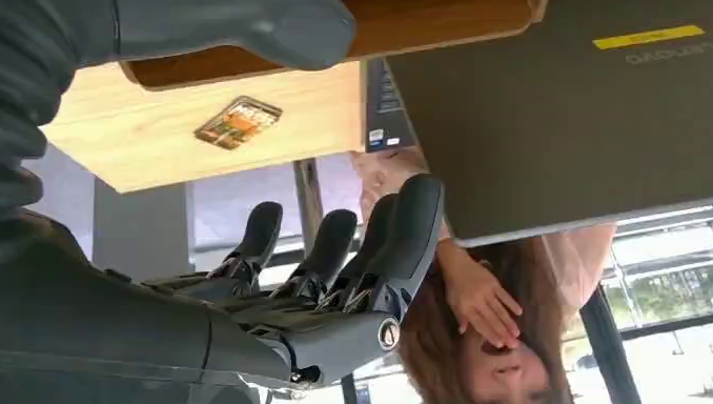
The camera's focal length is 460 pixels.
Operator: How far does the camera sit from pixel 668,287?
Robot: about 138.9 inches
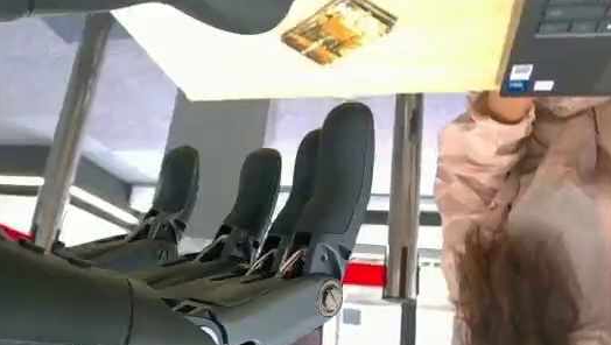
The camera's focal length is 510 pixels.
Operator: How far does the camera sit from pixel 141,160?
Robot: about 127.7 inches
